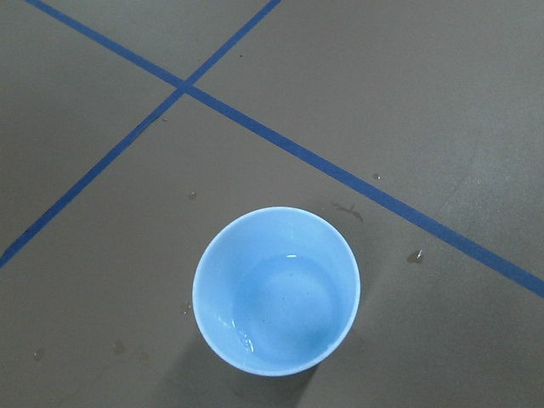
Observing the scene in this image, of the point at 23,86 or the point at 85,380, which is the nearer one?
the point at 85,380

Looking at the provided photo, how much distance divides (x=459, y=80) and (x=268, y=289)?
22.9 cm

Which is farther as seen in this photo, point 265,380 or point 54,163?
point 54,163

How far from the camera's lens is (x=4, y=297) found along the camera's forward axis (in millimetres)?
286

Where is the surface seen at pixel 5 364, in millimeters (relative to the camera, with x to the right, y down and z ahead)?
(-180, 109, 263)

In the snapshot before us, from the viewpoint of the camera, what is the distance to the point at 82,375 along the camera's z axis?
25.3 cm

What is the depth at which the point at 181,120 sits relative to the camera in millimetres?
341

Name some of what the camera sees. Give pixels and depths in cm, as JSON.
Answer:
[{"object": "cup", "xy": [277, 293], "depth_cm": 25.2}]

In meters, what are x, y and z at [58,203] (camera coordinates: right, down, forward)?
(-0.174, 0.001, 0.318)

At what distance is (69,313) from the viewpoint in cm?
27.4

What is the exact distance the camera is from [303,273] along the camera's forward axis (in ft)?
0.825

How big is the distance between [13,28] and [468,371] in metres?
0.546

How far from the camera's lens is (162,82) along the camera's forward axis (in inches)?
14.39

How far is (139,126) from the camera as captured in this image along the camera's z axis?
34.4 cm

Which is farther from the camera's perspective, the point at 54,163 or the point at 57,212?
the point at 54,163

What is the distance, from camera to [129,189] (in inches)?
12.38

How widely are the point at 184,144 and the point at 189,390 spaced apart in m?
0.188

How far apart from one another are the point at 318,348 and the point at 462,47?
0.277 meters
